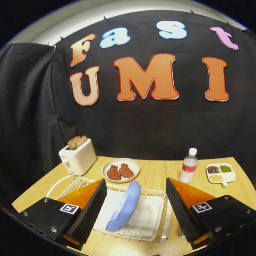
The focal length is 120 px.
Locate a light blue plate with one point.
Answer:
(125,207)

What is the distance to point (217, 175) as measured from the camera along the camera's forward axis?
37.9 centimetres

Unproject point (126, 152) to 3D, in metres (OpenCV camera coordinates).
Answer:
(-0.010, 0.200, 0.807)

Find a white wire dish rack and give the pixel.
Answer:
(150,222)

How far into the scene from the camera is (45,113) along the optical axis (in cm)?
81.2

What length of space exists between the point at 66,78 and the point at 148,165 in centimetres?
93.7

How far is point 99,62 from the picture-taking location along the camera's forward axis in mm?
631

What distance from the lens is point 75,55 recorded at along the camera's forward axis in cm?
65.9

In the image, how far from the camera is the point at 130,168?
0.583 m

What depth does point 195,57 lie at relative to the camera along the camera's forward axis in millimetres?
431

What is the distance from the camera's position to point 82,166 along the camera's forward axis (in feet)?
1.817

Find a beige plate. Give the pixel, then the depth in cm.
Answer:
(132, 164), 61.5 cm

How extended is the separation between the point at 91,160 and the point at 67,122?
47.6 centimetres

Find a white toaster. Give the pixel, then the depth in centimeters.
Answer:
(78, 156), 53.1 centimeters

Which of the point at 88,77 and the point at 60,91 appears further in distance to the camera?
the point at 60,91

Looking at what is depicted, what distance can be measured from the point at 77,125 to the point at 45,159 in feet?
1.623

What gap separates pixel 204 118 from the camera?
1.783 feet

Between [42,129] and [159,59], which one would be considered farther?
[42,129]

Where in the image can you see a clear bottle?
[189, 166]

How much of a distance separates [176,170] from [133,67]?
68.0 centimetres

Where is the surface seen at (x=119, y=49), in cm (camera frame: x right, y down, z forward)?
(-6.4, -55.3, 55.8)

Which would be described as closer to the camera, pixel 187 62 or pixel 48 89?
pixel 187 62
